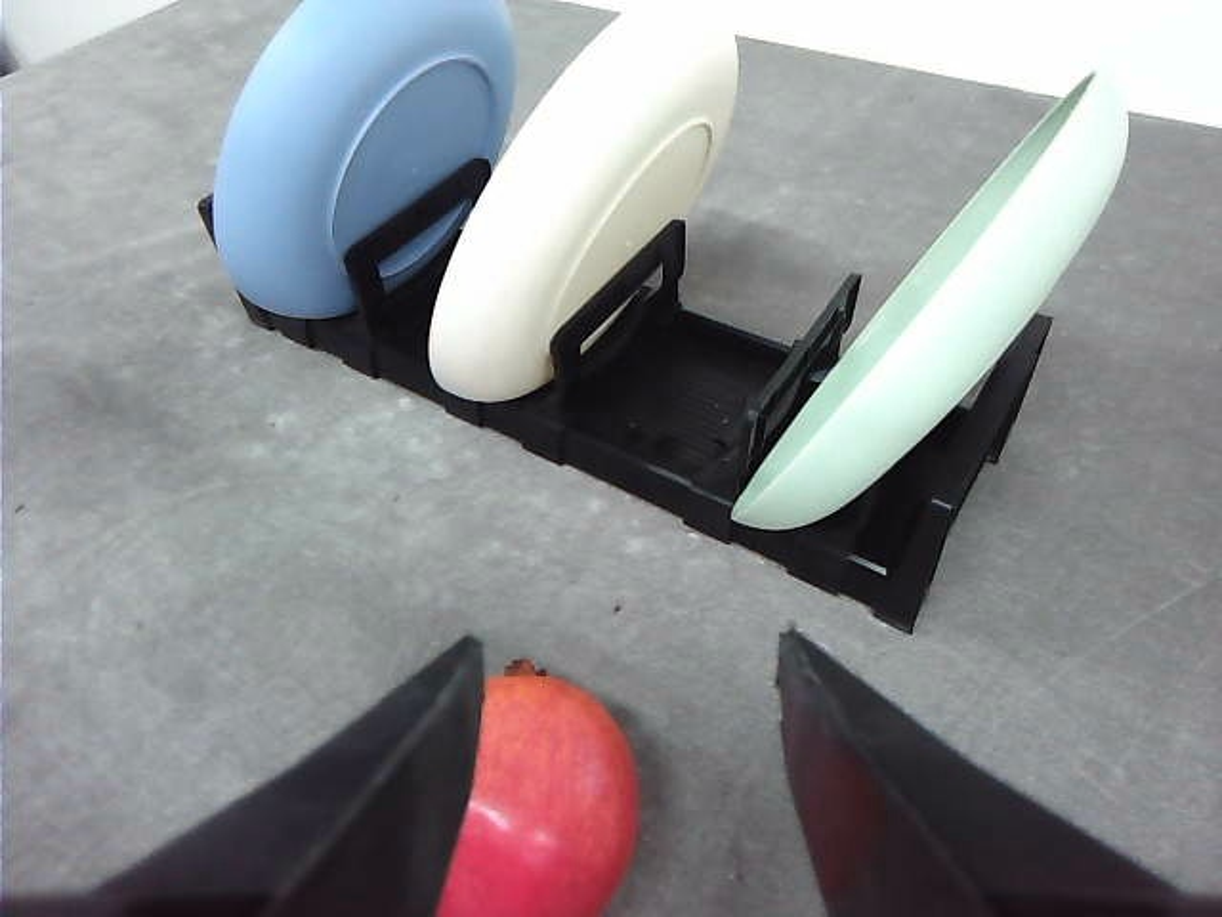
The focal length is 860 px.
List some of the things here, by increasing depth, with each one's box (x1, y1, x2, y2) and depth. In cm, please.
- light green plate: [733, 75, 1128, 529]; 23.0 cm
- red pomegranate: [437, 661, 640, 917]; 24.0 cm
- cream plate: [430, 6, 737, 401]; 30.6 cm
- blue plate: [214, 0, 516, 319]; 34.8 cm
- black dish rack: [239, 159, 1050, 632]; 42.9 cm

